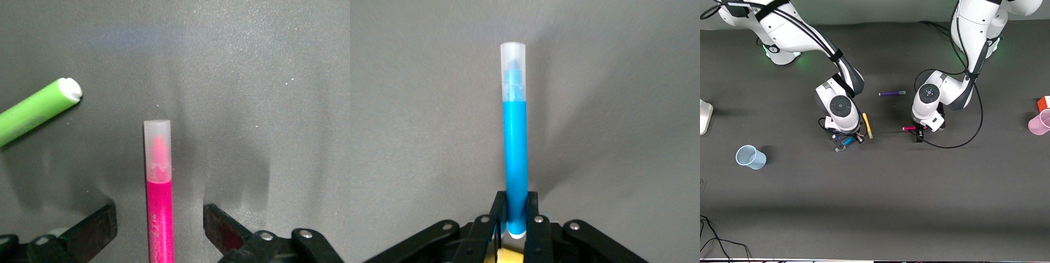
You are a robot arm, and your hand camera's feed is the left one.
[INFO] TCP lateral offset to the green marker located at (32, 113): left by 6.9 cm
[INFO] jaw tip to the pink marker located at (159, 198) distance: 4.5 cm
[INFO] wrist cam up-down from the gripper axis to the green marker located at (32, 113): up by 7.8 cm
